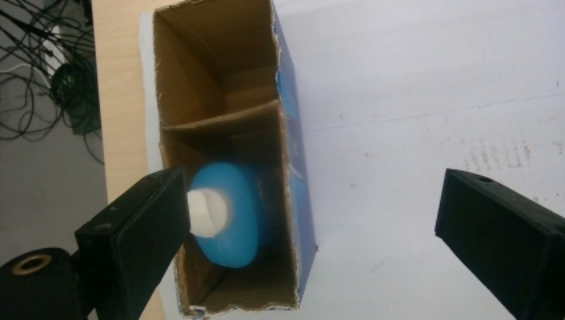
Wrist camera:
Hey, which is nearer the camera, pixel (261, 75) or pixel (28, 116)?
pixel (261, 75)
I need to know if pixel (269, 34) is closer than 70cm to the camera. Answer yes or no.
Yes
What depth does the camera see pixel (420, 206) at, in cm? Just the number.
33.9
